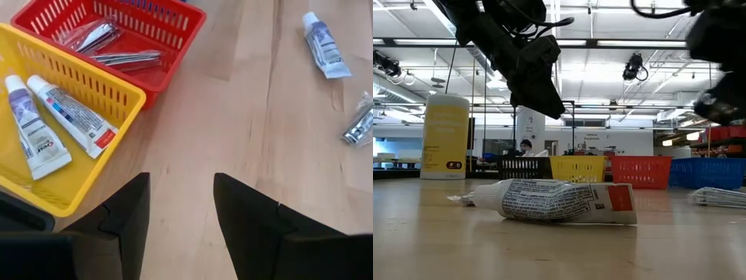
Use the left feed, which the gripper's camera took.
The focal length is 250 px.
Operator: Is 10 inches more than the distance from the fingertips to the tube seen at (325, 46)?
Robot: nope
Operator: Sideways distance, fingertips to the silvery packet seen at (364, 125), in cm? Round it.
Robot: right by 22 centimeters
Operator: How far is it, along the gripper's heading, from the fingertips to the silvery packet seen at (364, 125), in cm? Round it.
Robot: 17 centimeters
